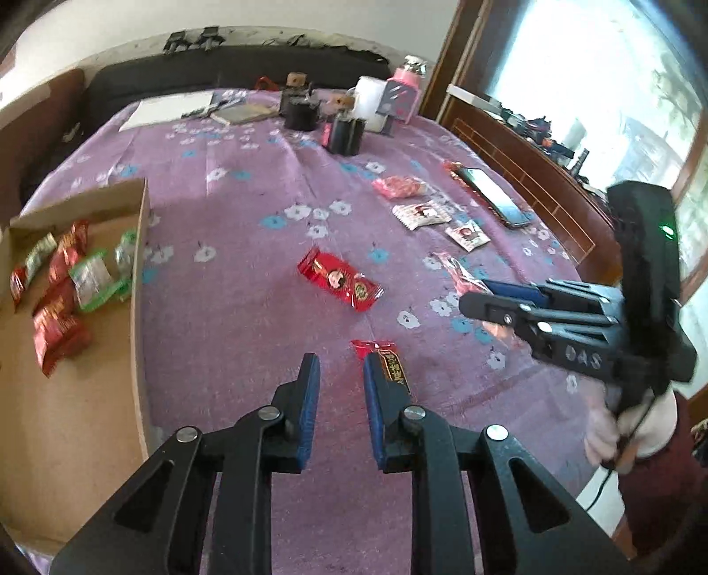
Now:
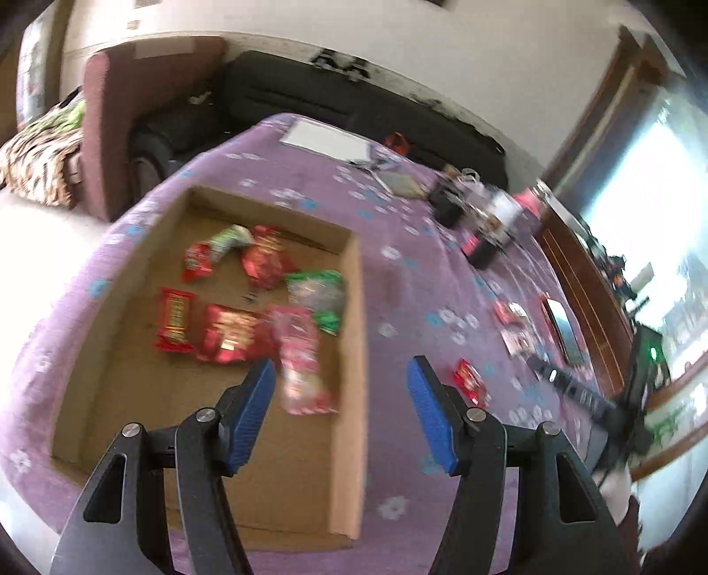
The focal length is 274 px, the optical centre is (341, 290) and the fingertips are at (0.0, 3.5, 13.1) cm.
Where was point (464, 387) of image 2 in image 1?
[329, 287]
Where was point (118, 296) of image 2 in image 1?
out of view
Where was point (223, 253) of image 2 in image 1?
[34, 269]
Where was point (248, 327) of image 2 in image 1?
[43, 328]
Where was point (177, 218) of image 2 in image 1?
[6, 259]
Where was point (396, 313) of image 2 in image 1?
[220, 232]
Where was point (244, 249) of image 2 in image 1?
[52, 256]
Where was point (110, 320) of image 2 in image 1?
out of view
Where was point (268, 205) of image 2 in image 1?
[69, 199]
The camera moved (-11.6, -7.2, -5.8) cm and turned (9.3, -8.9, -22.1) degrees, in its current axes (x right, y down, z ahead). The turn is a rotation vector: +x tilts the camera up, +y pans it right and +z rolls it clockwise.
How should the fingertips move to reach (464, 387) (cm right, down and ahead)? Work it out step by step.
Same point in image 1: (329, 287)
Lens distortion: too large to triangulate
Estimated depth ~ 26.1 cm
Right of the camera ~ 13.4 cm
Down from the camera ~ 10.6 cm
From the fingertips = (right, down, depth) - fingertips = (13.4, 10.6, 26.1) - (0.0, 3.5, 13.1) = (13.4, 7.1, 13.0) cm
Is that point where the fingertips would close? no
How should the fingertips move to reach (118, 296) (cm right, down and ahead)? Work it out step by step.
Same point in image 1: out of view, so can't triangulate
Estimated depth ~ 16.6 cm
Right of the camera ~ -17.9 cm
Down from the camera ~ 0.5 cm
From the fingertips = (right, down, depth) - fingertips = (-17.9, 0.5, 16.6) - (0.0, 3.5, 13.1) = (-17.9, -3.0, 3.5) cm
Is that point where the fingertips would close? no
